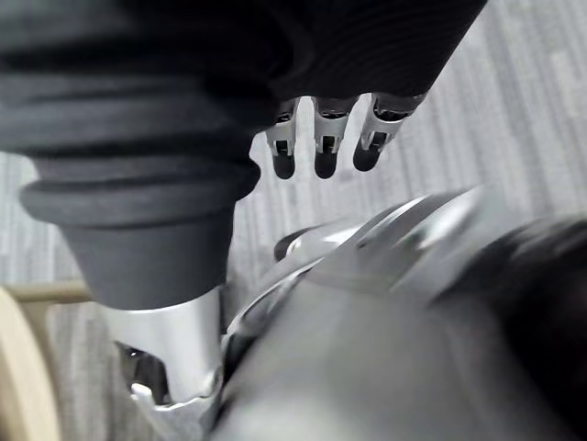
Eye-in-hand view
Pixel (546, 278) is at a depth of 9.9 centimeters.
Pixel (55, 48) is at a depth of 4.0 centimeters.
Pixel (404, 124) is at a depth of 56.4 centimeters.
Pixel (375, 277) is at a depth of 13.5 centimeters.
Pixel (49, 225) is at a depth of 76.8 centimeters.
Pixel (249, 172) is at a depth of 6.5 centimeters.
